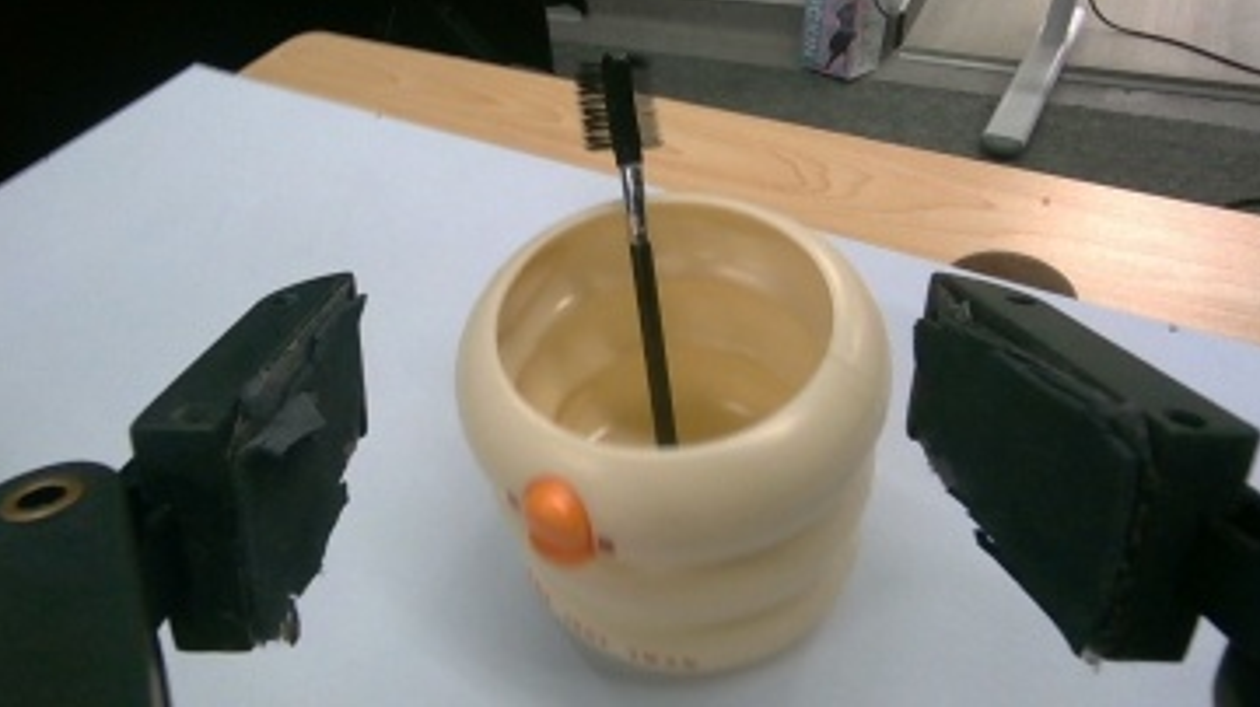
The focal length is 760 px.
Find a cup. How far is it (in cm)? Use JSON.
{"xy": [677, 460], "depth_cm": 15.1}
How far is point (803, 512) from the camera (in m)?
0.155
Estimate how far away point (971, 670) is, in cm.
20.0
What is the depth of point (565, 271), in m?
0.214
